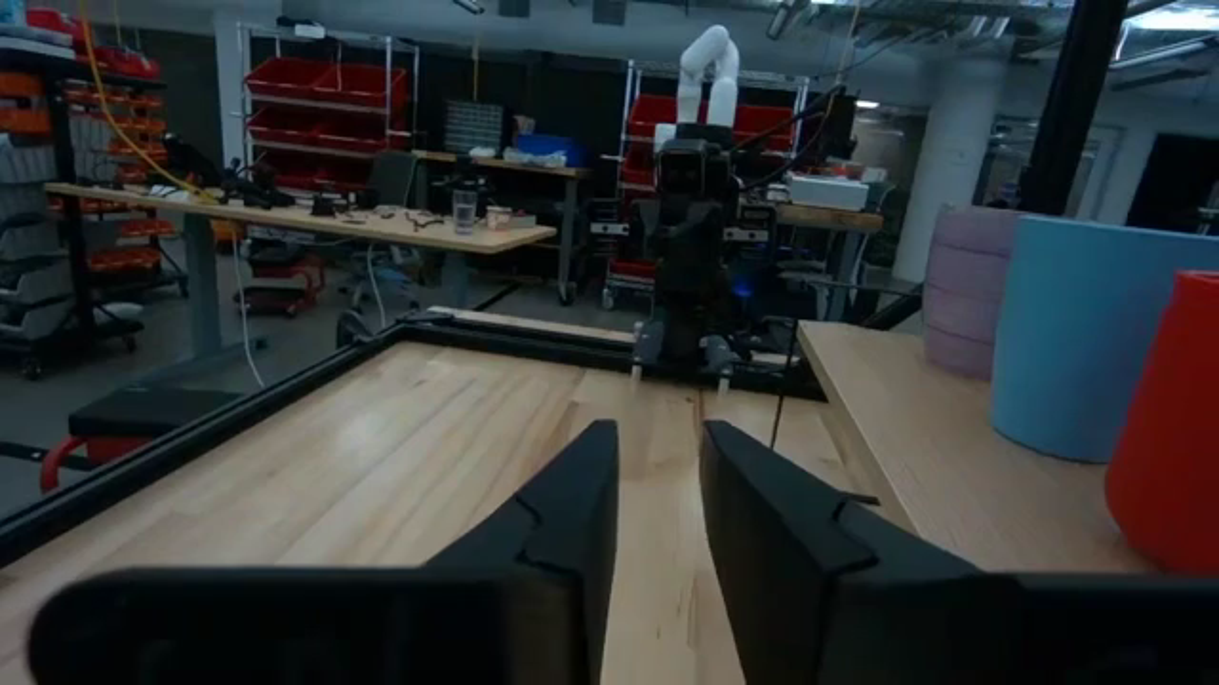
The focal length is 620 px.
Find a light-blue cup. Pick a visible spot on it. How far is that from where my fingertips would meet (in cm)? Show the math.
Where the fingertips would meet: at (670, 455), depth ≈ 11.0 cm
Light-blue cup: at (1090, 273), depth ≈ 24.9 cm
Ahead = object depth - fingertip depth = 24.9 - 11.0 = 13.9 cm
Right of the fingertips ≈ 18.4 cm
Down from the fingertips ≈ -5.0 cm
Total distance = √(ahead² + right² + down²) = √(13.9² + 18.4² + (-5.0)²) = 23.6 cm
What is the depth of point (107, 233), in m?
2.89
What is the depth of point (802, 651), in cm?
6.8
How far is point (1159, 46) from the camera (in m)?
4.28
